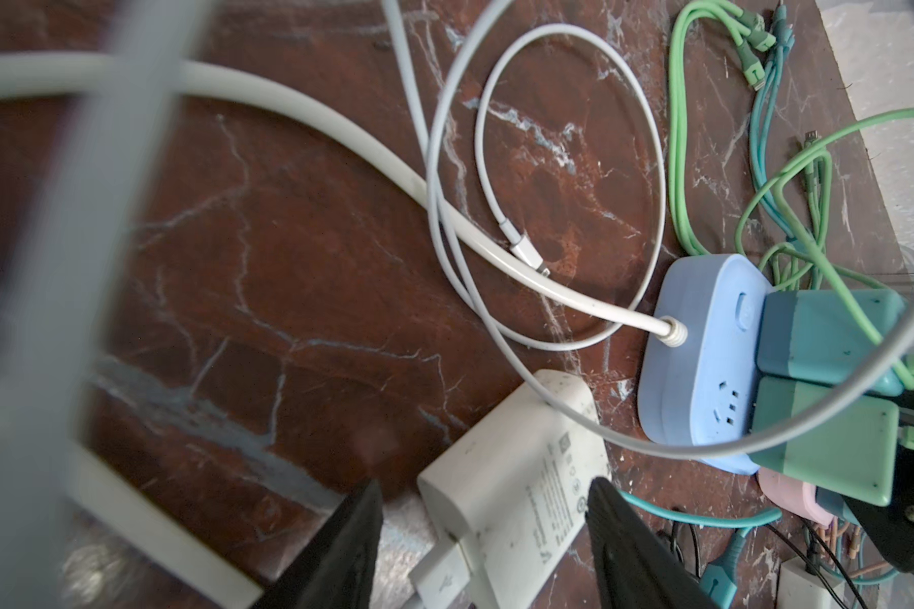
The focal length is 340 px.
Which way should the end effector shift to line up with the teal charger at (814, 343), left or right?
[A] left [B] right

[B]

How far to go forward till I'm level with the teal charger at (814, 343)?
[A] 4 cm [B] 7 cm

[B]

